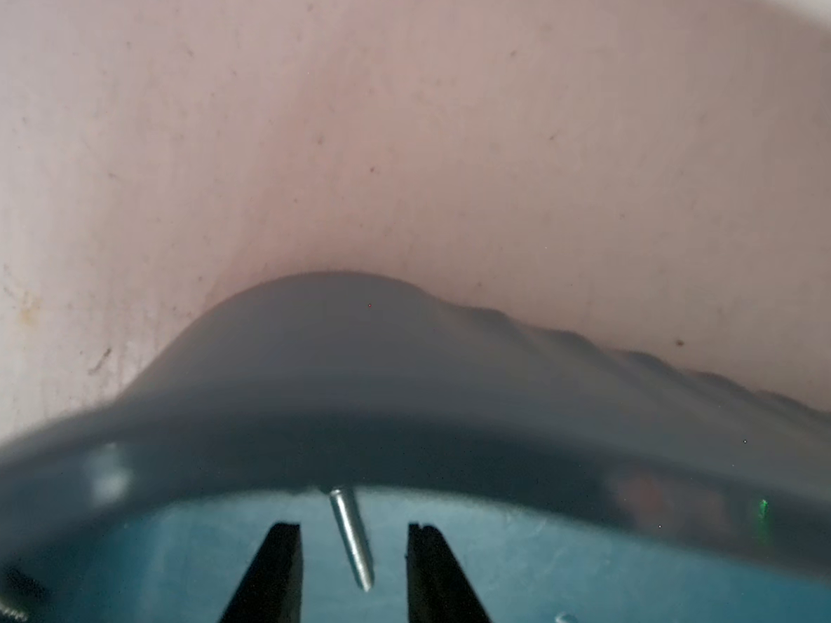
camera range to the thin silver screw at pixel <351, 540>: 11.4 cm.
